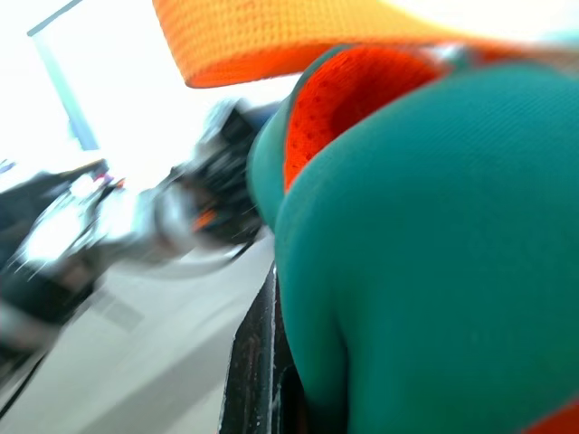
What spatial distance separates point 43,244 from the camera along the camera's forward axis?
25.4 cm

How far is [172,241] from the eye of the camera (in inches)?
10.72

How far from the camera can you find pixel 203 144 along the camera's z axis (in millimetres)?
226

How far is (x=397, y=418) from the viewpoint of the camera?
0.05 m

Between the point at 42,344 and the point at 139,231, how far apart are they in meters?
0.11

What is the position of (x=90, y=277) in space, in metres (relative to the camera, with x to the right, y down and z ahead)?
(-0.145, 0.045, 0.272)

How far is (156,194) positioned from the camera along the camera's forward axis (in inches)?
10.30

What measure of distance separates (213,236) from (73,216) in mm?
102

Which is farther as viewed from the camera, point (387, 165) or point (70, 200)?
point (70, 200)

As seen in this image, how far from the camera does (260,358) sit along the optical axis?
0.206 ft

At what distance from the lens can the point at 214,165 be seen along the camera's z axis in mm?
229

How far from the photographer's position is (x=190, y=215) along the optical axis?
253 mm

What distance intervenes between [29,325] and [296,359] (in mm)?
265

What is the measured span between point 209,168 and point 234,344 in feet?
0.57

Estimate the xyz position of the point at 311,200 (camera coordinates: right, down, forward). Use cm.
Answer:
(0.4, -0.3, 5.9)

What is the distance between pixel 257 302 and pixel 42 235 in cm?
24.3

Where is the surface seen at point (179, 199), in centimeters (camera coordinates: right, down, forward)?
(-7.2, -1.2, 25.1)

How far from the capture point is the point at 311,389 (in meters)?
0.06

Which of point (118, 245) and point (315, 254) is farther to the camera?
point (118, 245)
